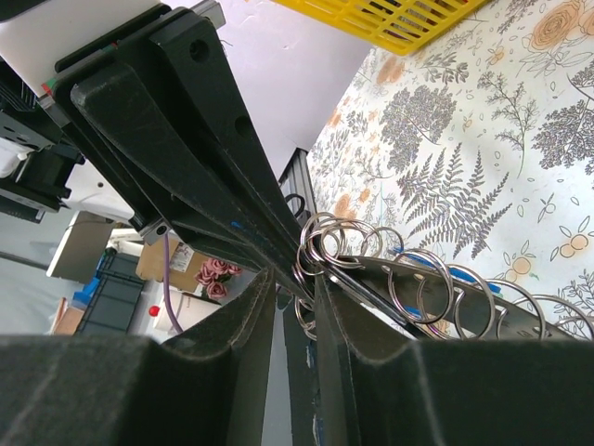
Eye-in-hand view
Is it the point at 578,115 or the point at 311,412 that's closer to the camera?
The point at 578,115, I think.
How far into the scene is the point at 450,177, counting from the camera? No need to be exact.
Around 335 millimetres.
Would the point at 369,320 be more than 40 millimetres from the camera in this shot? Write 1 for yes and 0 for no.
1
Is the separation between the point at 227,320 and the camera under 220 millimetres? Write 1 for yes and 0 for no.
1
Which is the far one, the point at 228,190 or the point at 494,259?
That's the point at 494,259.
If I drew a straight line from the point at 494,259 to the point at 227,320, how long would it be? No need to be exact.
Best guess: 236 millimetres.
how far the point at 450,177 from the point at 228,190
No need to be exact.
approx 249 millimetres
